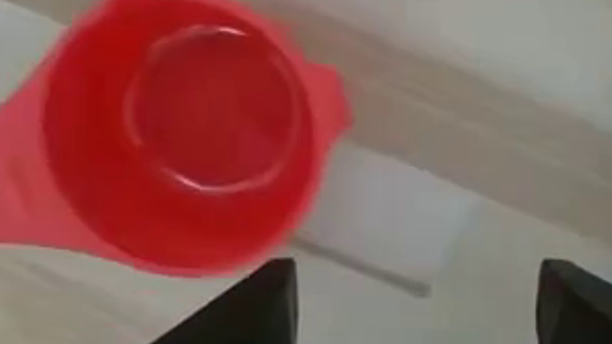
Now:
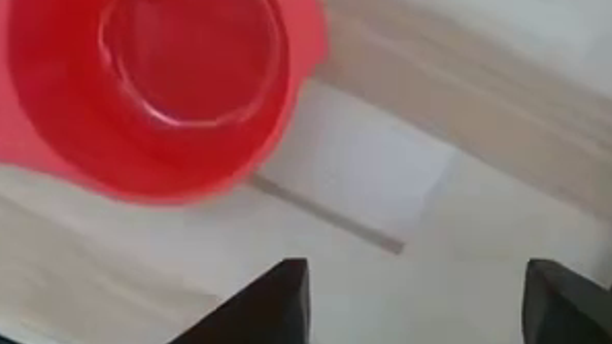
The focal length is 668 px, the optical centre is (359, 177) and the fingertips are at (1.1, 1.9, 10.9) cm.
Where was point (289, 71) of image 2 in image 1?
[313, 133]
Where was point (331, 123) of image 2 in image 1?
[358, 179]
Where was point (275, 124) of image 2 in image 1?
[305, 186]
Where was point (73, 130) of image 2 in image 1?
[109, 210]
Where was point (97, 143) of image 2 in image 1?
[133, 219]
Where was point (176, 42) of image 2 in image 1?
[197, 109]
